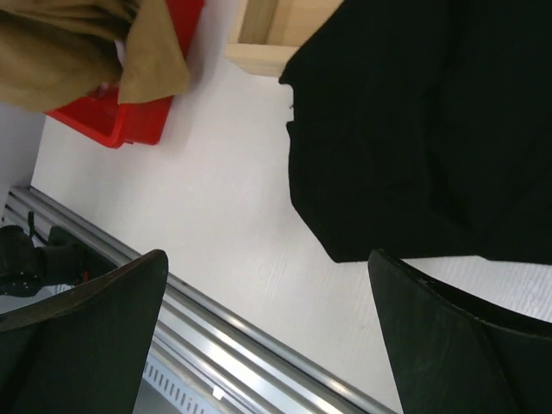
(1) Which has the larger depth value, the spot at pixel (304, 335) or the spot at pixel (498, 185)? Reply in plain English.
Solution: Of the spot at pixel (304, 335) and the spot at pixel (498, 185), the more remote from the camera is the spot at pixel (304, 335).
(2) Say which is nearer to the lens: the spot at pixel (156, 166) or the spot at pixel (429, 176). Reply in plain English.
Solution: Between the spot at pixel (156, 166) and the spot at pixel (429, 176), the one that comes first in depth is the spot at pixel (429, 176).
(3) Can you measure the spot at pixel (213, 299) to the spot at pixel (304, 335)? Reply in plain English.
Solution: The estimated distance from the spot at pixel (304, 335) to the spot at pixel (213, 299) is 5.1 in.
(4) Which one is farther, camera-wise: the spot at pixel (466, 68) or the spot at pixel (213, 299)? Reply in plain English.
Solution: Of the pair the spot at pixel (466, 68) and the spot at pixel (213, 299), the one farther out is the spot at pixel (213, 299).
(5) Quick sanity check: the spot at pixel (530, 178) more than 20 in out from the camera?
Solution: No.
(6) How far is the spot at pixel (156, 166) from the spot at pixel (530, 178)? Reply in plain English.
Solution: The vector from the spot at pixel (156, 166) to the spot at pixel (530, 178) has a length of 17.3 in.
